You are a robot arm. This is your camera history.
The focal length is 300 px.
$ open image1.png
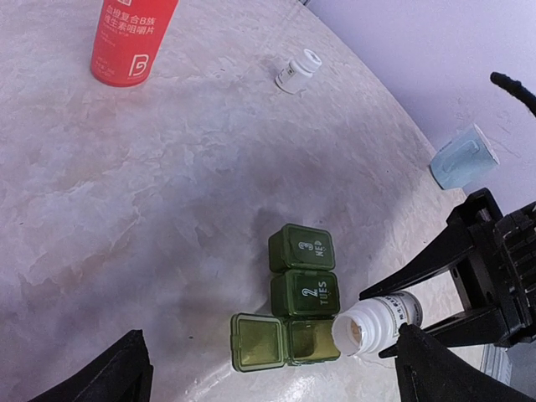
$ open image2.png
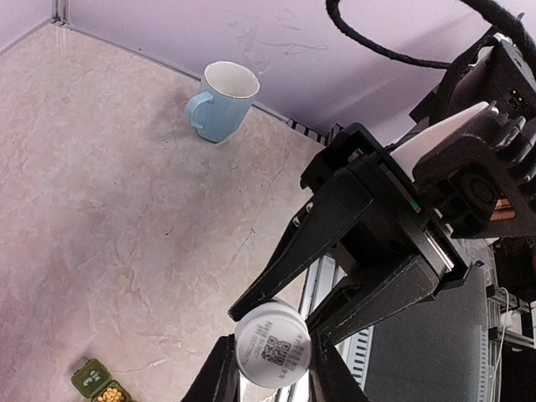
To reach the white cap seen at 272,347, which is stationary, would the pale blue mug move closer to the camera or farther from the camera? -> closer
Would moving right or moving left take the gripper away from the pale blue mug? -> right
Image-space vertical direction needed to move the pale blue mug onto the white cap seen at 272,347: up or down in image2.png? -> down
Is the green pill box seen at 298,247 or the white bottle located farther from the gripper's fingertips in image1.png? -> white bottle
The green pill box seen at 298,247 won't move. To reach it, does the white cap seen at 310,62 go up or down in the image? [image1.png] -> down
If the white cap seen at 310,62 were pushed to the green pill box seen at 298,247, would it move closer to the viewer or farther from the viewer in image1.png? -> closer
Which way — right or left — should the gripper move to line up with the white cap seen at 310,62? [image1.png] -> right
